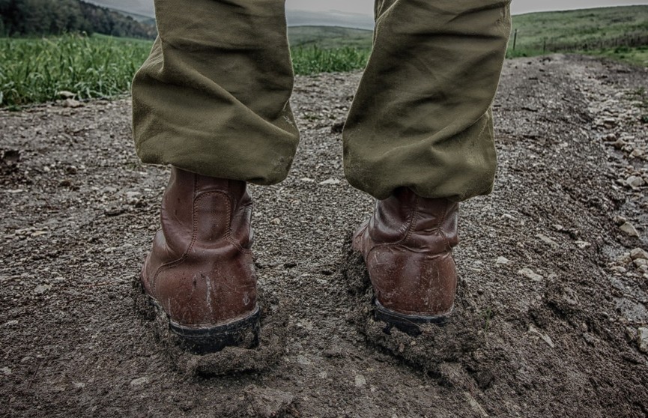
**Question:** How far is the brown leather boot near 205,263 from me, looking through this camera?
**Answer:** Close to 70.6 cm.

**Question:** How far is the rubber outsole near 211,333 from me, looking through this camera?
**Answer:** Close to 71.2 cm.

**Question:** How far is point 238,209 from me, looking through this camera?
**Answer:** Close to 72.2 cm.

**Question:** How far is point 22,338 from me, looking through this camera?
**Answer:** Close to 77.1 cm.

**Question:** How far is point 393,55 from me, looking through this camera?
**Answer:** Close to 71.6 cm.

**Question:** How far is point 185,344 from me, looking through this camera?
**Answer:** Close to 72.1 cm.

